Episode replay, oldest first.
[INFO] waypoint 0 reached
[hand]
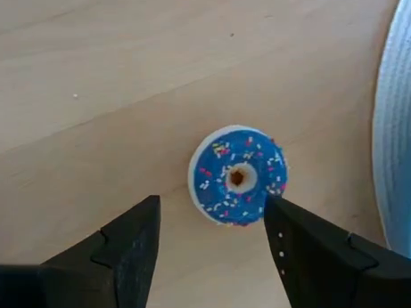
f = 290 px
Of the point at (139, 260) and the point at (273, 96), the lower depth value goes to the point at (139, 260).
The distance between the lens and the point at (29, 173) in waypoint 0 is 12.0 cm.
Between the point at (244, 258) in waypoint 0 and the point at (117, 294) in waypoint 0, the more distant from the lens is the point at (244, 258) in waypoint 0.
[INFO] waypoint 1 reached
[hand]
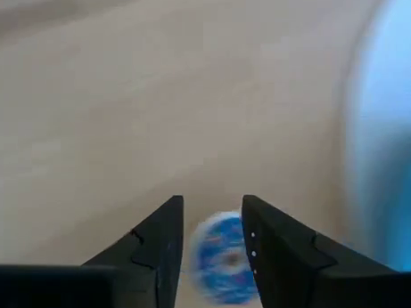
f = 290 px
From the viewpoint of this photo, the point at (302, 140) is 16.5 cm away.
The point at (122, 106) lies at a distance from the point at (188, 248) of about 7.6 cm.
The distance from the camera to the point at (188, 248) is 14.3 cm.
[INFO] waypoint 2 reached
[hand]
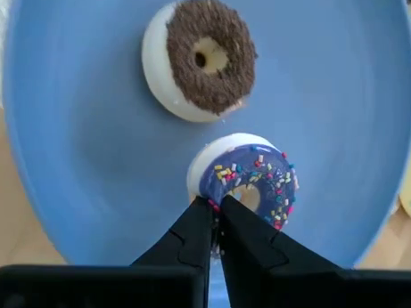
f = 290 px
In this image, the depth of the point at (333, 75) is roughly 16.7 cm.
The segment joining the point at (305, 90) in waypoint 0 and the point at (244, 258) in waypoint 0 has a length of 9.6 cm.
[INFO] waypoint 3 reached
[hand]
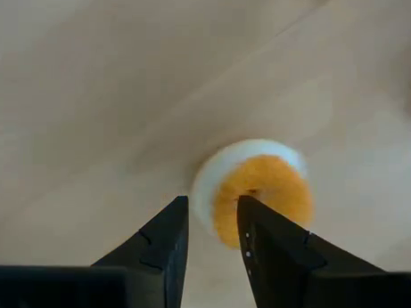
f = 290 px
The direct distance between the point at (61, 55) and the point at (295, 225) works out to 8.9 cm.
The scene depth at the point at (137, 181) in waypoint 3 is 11.4 cm.
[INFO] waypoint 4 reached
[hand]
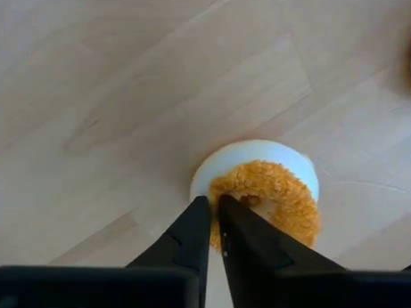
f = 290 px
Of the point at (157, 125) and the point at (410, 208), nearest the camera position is the point at (157, 125).
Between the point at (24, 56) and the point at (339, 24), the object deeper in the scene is the point at (339, 24).
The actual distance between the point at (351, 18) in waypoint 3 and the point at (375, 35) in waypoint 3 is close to 1.3 cm.
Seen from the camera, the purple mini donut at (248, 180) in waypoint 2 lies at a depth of 10.8 cm.
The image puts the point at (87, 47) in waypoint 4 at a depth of 9.3 cm.
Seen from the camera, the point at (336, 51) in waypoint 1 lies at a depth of 17.6 cm.
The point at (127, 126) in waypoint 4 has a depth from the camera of 10.7 cm.
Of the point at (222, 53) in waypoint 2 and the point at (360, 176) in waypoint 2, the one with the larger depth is the point at (360, 176) in waypoint 2.
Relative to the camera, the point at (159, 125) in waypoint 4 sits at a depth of 11.1 cm.
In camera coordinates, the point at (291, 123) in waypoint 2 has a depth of 15.6 cm.
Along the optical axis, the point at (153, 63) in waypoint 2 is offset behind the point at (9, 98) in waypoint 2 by 3.4 cm.
